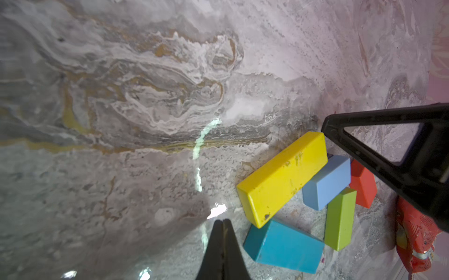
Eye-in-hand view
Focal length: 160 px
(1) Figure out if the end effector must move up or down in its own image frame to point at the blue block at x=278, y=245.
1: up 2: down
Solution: 2
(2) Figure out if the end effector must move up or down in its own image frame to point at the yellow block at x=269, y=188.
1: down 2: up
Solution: 2
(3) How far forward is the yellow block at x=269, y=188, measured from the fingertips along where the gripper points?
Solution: 19 mm
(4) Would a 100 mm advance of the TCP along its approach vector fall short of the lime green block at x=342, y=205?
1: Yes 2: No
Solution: 2
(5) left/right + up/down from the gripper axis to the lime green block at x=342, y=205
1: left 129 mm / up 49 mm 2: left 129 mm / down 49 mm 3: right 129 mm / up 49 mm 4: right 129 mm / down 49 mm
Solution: 4
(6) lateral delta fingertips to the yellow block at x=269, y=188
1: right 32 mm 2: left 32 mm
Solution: 1
